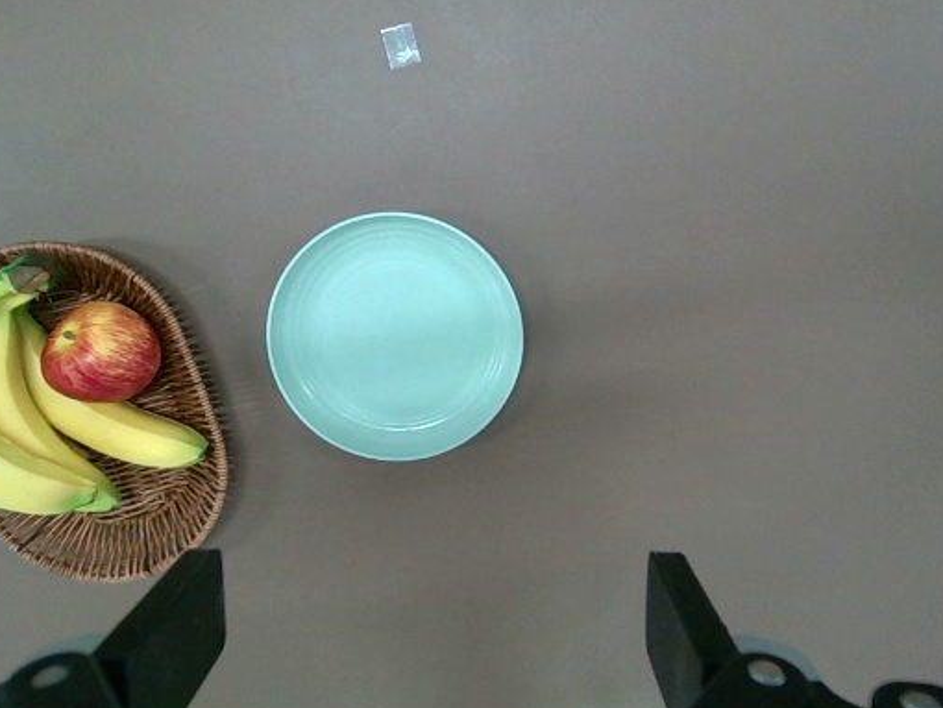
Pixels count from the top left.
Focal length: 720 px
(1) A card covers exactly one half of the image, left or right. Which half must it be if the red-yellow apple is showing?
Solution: Right
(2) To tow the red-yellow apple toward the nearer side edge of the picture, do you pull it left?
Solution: Yes
